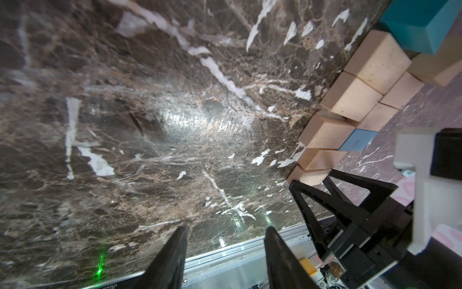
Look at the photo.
What's the horizontal offset of the teal rectangular block at x=416, y=18 from the tool tip in this view?
(A) 12.2 centimetres to the left (B) 12.2 centimetres to the right
=> B
tcp to the teal rectangular block at x=416, y=18 along the approach axis, how far
(A) 13.7 centimetres (B) 6.4 centimetres
=> B
